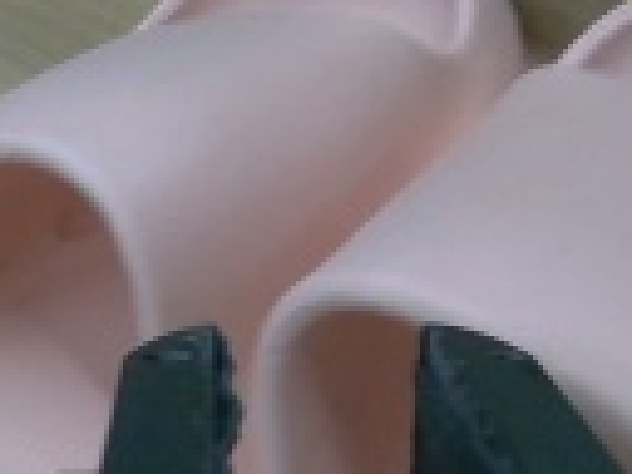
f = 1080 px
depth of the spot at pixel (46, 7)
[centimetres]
35.4 centimetres.
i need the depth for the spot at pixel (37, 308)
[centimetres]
24.1 centimetres.
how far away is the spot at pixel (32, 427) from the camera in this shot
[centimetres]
22.8 centimetres.
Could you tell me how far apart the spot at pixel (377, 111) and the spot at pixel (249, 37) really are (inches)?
1.1 inches.
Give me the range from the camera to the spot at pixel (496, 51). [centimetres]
23.7 centimetres.
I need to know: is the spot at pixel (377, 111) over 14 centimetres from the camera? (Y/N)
Y.
